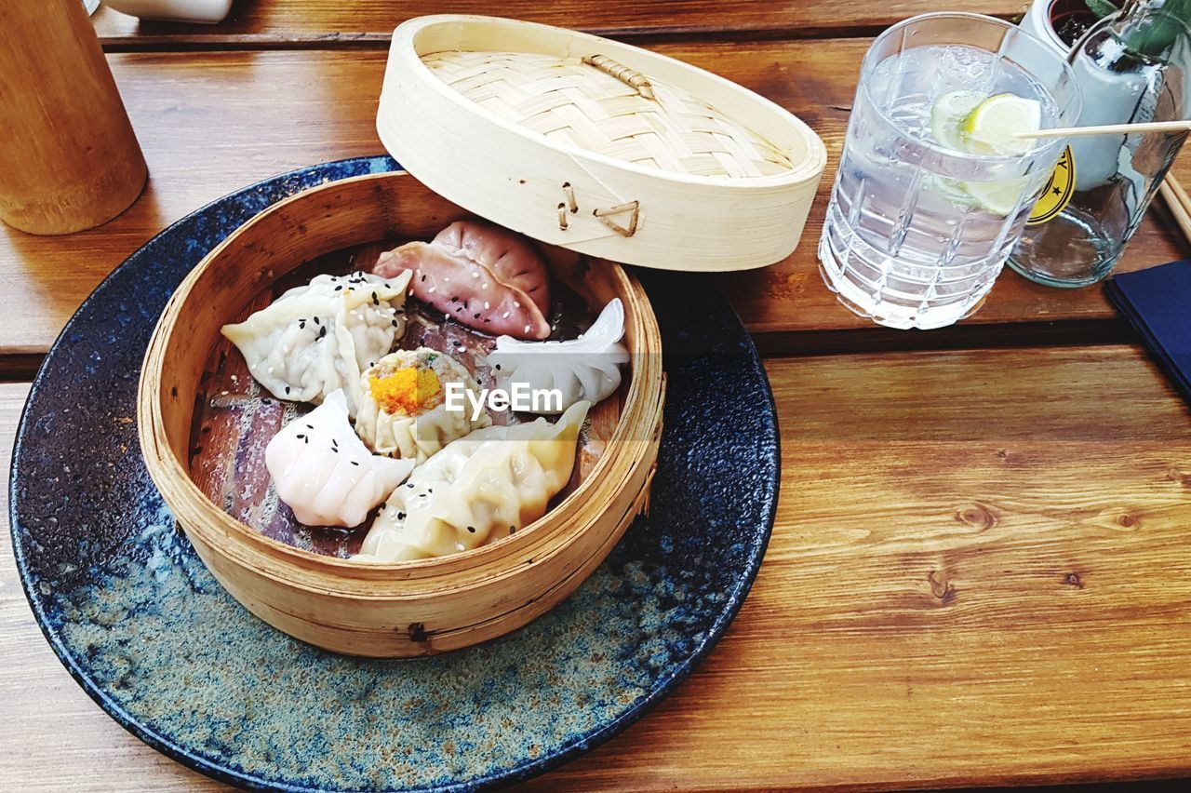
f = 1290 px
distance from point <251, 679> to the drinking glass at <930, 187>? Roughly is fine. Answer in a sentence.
The actual distance between point <251, 679> and the drinking glass at <930, 187> is close to 12 inches.
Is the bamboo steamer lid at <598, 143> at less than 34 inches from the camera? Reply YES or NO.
YES
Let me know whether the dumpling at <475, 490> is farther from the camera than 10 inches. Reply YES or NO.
YES
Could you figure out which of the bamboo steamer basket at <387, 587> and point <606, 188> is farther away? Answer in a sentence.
Between the bamboo steamer basket at <387, 587> and point <606, 188>, the greater distance from the camera belongs to point <606, 188>.
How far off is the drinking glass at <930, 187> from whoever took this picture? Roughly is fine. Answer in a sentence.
The drinking glass at <930, 187> is at a depth of 19 inches.
